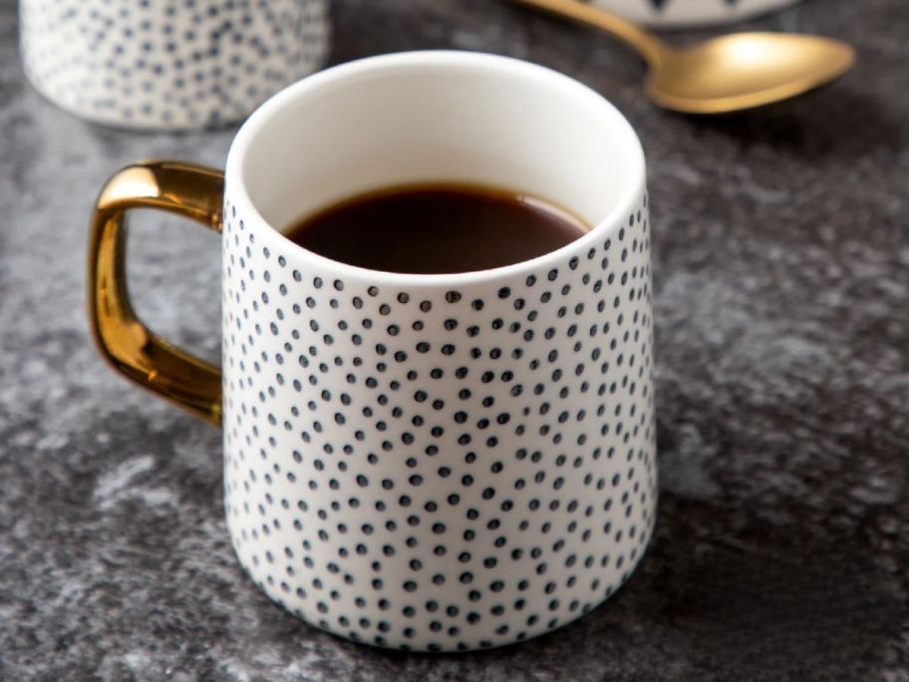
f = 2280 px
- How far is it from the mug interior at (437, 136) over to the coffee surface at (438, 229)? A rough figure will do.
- Approximately 2 cm.
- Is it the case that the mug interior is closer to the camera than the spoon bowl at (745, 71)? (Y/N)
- Y
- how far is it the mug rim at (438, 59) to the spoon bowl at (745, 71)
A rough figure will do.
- Just about 16 cm.
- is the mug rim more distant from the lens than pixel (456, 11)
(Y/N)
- N
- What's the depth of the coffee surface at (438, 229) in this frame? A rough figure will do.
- The camera is 46 cm from the coffee surface at (438, 229).
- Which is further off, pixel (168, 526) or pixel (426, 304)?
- Farther: pixel (168, 526)
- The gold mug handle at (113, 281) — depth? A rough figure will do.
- Its depth is about 45 cm.
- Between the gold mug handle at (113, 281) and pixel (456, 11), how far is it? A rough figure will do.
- Estimated: 20 cm.
